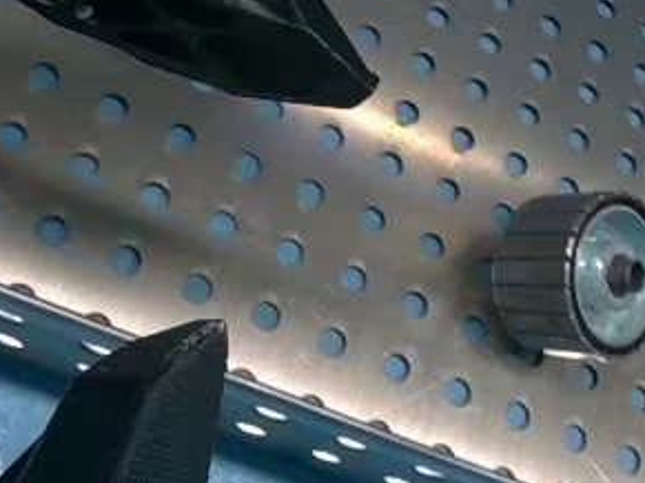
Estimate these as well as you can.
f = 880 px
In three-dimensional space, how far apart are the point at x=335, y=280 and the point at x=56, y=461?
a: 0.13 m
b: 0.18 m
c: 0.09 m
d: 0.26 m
a
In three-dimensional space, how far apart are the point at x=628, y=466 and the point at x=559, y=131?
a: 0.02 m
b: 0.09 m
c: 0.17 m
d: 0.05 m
b
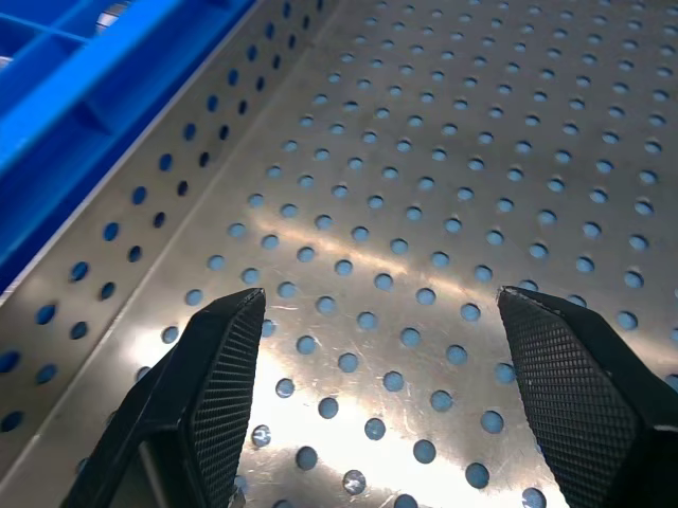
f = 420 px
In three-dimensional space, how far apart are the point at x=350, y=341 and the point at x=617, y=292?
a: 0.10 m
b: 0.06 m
a
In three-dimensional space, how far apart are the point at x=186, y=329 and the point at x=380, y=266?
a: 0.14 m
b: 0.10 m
b
